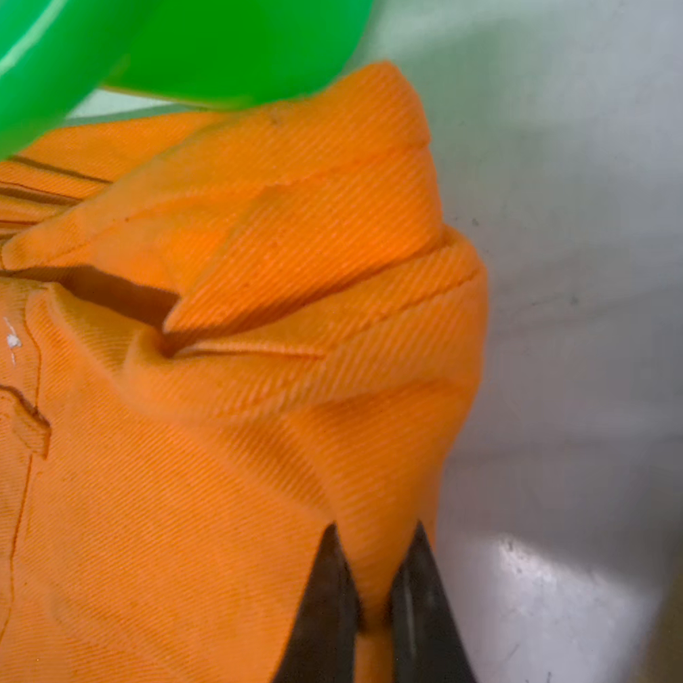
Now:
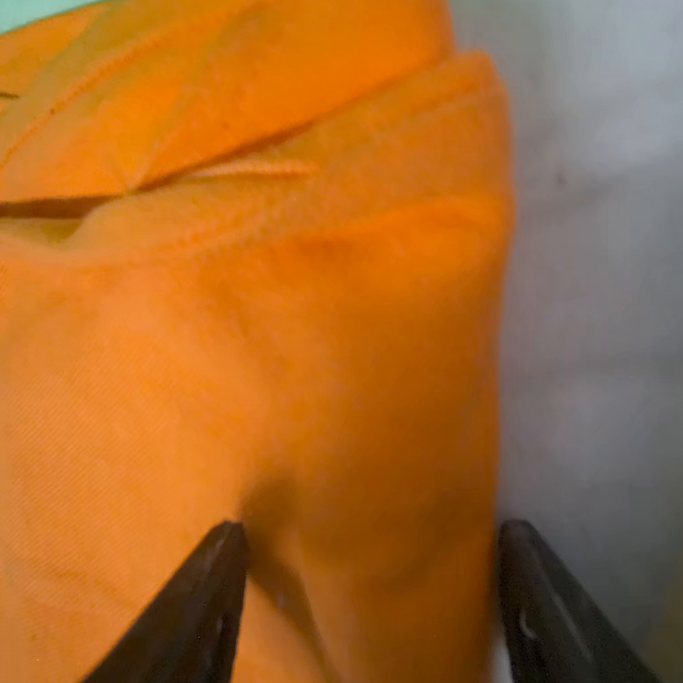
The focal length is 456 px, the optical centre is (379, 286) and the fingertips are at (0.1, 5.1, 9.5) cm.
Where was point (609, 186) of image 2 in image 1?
[605, 309]
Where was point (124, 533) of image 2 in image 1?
[167, 587]
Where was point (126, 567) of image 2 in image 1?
[168, 616]
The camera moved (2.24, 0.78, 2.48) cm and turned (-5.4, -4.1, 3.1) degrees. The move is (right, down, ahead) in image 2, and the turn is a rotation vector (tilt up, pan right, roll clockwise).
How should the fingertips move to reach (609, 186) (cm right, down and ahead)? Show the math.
Match in image 1: (605, 309)
Lens distortion: small, but non-square pixels can throw off triangulation
Depth ≈ 7.9 cm
Right of the camera = (x - centre x) · depth / focal length = (609 - 379) · 7.9 / 456 = 4.0 cm
Down from the camera = (y - centre y) · depth / focal length = (186 - 286) · 7.9 / 456 = -1.7 cm
From the fingertips = (right, down, depth) - fingertips = (4.0, -1.7, 7.9) - (0.1, 5.1, 9.5) = (3.9, -6.8, -1.6) cm
Between the fingers? no
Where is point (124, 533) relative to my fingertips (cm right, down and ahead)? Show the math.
Match in image 1: (167, 587)
Lens distortion: small
Without the rotation = (167, 587) rotated by (5.4, 4.1, -3.1) degrees = (230, 531)
Shift in x = 230 - 124 = 106 px
Pixels from centre = 230 - 379 = -149 px
Depth = (focal length · move right - pixels from centre · move ahead) / shift = (456 · 2.24 - (-149) · 2.48) / 106 = (1021.44 - (-369.52)) / 106 = 1390.96 / 106 = 13.1 cm
Right of the camera ≈ -7.3 cm
Down from the camera ≈ 6.6 cm
From the fingertips = (right, down, depth) - fingertips = (-7.3, 6.6, 13.1) - (0.1, 5.1, 9.5) = (-7.4, 1.5, 3.6) cm
Between the fingers? no
